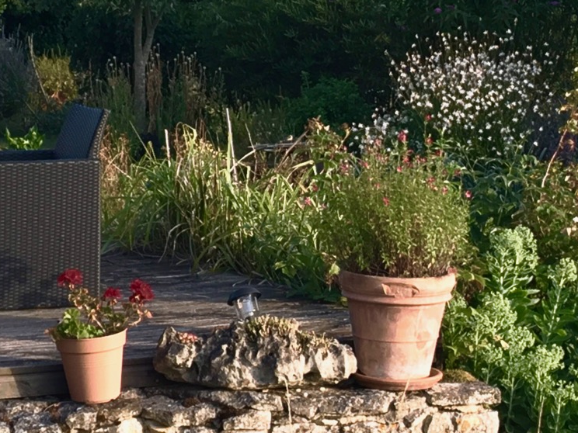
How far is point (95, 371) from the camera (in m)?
4.242
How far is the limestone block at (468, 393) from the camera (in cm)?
471.1
